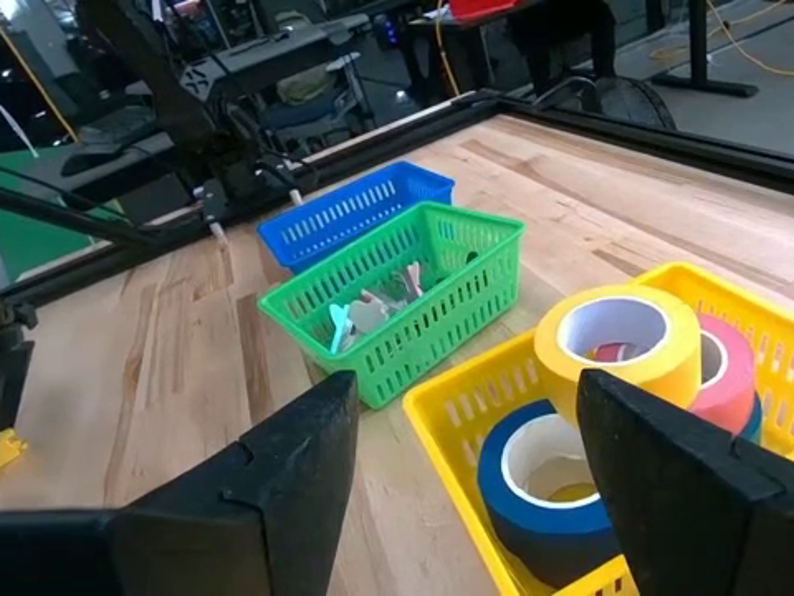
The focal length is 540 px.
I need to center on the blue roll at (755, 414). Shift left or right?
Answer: Going by the photo, right.
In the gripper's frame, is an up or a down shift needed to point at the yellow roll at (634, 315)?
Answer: You'd move down.
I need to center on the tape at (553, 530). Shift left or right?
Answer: Going by the photo, right.
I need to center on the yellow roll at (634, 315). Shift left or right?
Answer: Going by the photo, right.
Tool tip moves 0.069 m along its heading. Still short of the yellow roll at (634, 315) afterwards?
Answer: Yep.
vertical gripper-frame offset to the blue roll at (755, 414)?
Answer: It's 0.060 m down.
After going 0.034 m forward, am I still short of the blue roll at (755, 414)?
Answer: Yep.
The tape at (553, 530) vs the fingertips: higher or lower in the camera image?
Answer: The tape at (553, 530) is lower in the camera image.
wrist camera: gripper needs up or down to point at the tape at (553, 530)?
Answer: Move down in the image.
